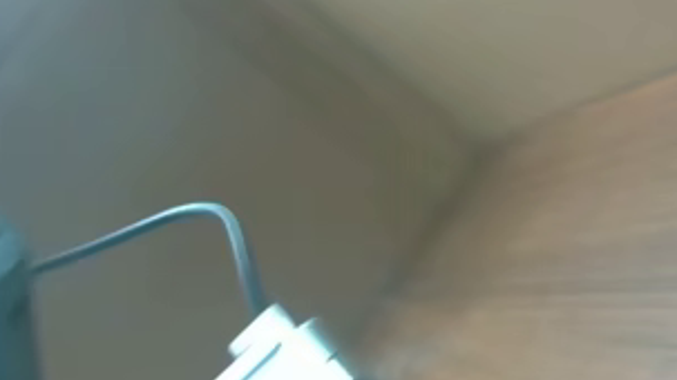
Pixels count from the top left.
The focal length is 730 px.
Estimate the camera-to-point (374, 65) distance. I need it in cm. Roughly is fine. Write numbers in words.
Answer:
one hundred six centimetres
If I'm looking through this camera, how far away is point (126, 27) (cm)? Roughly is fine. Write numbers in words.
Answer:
one hundred two centimetres
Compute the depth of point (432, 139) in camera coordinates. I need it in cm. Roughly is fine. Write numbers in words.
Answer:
one hundred six centimetres
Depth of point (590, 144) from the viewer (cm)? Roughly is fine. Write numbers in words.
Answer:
seventy-three centimetres
